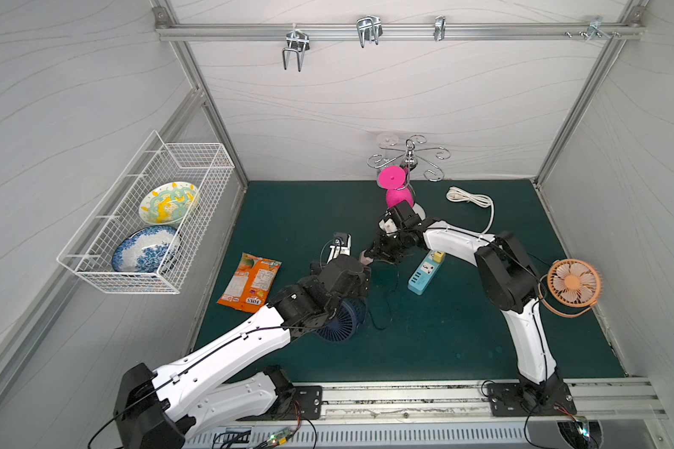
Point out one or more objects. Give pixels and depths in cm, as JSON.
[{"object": "orange snack packet", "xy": [252, 279], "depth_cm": 93.5}, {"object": "aluminium base rail", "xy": [344, 401], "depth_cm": 76.4}, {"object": "blue patterned bowl", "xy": [148, 249], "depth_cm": 64.2}, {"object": "yellow patterned bowl", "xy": [167, 203], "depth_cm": 71.6}]
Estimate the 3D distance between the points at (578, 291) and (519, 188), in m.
0.479
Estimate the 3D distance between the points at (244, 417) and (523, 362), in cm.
64.4
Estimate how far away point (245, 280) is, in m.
0.936
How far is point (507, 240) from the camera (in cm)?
59.7
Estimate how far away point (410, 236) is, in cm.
77.0
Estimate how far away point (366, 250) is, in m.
0.955
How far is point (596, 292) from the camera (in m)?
0.829
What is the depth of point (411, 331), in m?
0.865
